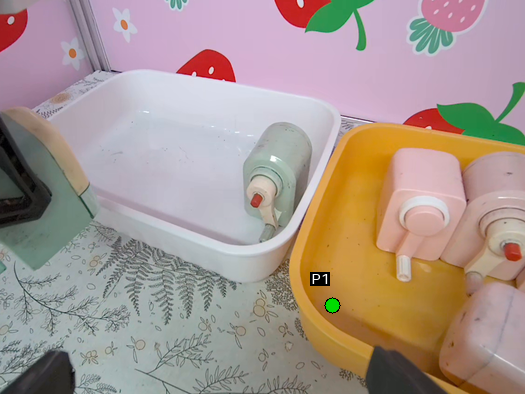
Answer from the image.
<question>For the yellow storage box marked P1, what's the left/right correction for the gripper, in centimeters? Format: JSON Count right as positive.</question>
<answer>{"right_cm": 10.0}</answer>
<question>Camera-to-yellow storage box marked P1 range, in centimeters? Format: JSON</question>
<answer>{"value_cm": 27.8}</answer>
